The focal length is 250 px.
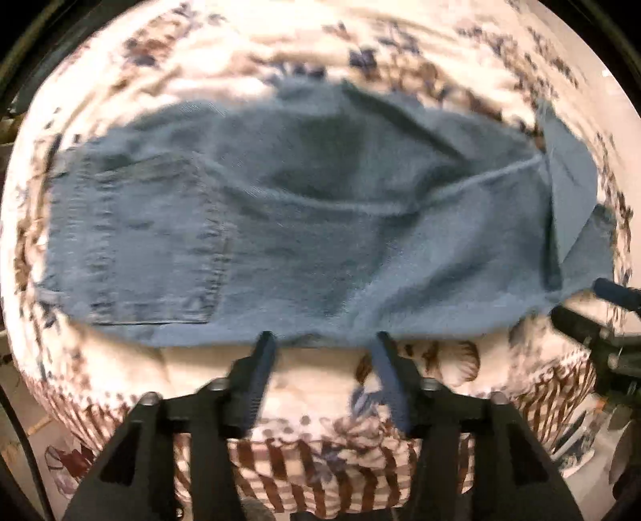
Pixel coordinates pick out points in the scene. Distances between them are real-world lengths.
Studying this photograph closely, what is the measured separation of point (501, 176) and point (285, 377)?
0.259 meters

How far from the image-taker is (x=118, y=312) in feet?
0.488

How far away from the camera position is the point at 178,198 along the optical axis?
149 millimetres

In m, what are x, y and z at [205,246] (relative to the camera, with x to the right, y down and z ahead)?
(-0.080, -0.016, 0.155)

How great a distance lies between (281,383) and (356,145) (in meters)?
0.192

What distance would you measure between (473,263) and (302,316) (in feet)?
0.455

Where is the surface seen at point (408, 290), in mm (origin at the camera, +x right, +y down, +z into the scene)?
(60, 14, 163)

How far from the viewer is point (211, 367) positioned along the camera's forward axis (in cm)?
18.2

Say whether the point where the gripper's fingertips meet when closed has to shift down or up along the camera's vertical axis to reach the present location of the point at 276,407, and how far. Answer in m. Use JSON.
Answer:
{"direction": "down", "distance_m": 0.085}

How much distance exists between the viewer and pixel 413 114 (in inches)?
5.97

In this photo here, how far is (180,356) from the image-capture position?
0.187 meters

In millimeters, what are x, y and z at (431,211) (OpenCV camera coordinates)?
(82, -44, 167)

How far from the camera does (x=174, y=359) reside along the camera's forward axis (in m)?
0.188

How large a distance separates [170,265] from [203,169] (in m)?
0.073

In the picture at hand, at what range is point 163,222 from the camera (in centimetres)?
15.0

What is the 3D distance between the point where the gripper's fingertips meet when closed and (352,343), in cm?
4.0

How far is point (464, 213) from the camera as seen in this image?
0.165 metres

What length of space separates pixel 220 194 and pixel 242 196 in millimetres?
16

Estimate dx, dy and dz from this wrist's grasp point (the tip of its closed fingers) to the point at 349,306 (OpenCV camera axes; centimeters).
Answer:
(2.0, -0.9, 3.8)

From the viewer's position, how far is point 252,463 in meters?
0.184

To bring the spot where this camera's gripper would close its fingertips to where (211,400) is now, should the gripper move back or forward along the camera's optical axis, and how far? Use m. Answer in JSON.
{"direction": "back", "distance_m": 0.065}

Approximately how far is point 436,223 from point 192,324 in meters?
0.198
